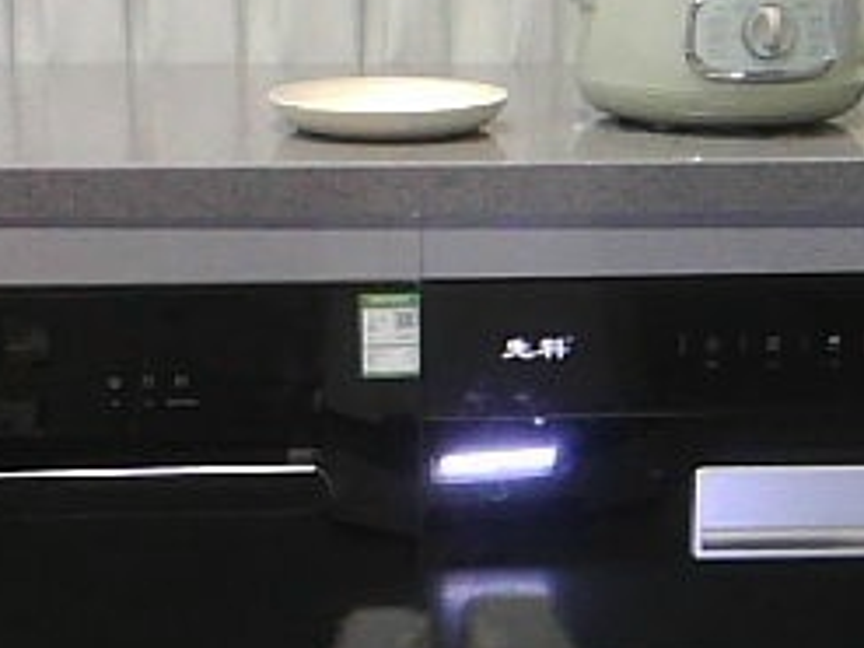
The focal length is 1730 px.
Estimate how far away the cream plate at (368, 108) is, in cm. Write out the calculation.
Physical size ~ 17.4 cm
Edge pixels: (278, 108), (501, 108)
Size in pixels = 501 - 278 = 223 px
Depth = focal length * physical size / size in pixels = 1730 * 17.4 / 223 = 135.0 cm
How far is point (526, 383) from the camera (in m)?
1.295
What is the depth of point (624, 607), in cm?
134.6
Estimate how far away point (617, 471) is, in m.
1.318
